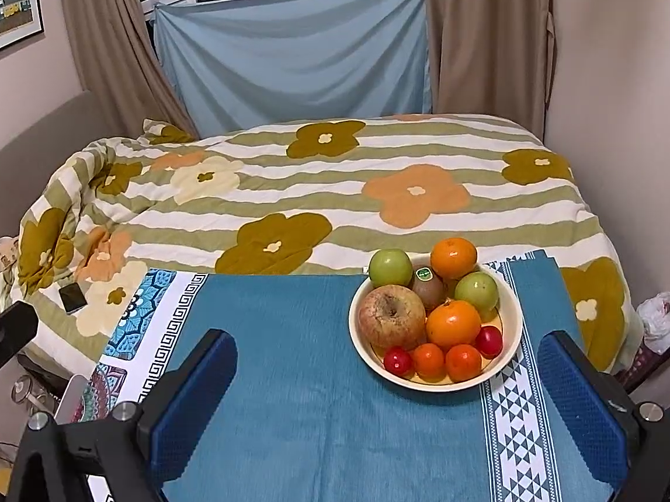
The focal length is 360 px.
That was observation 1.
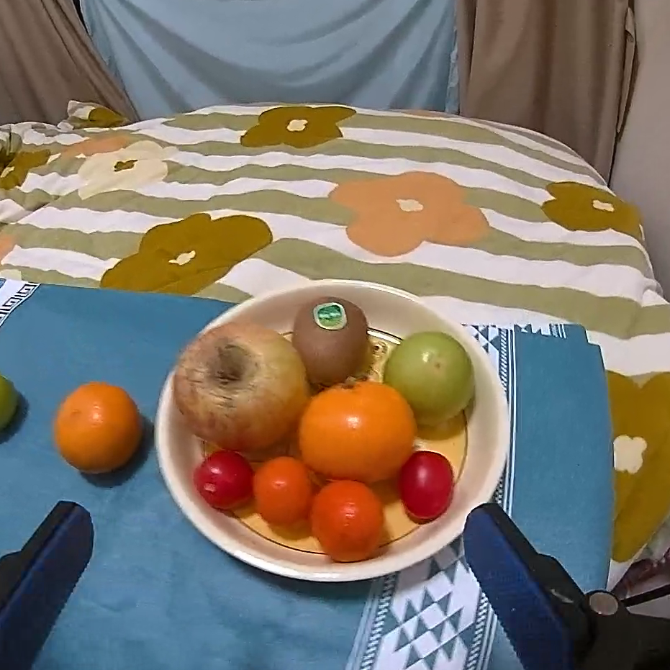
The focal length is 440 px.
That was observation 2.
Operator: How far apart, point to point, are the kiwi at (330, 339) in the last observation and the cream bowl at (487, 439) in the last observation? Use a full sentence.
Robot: The cream bowl at (487, 439) in the last observation lies at a distance from the kiwi at (330, 339) in the last observation of about 109 mm.
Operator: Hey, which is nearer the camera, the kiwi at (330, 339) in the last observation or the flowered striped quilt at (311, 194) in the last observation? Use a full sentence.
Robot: For the kiwi at (330, 339) in the last observation versus the flowered striped quilt at (311, 194) in the last observation, closer to the camera is the kiwi.
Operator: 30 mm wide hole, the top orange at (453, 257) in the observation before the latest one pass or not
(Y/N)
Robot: N
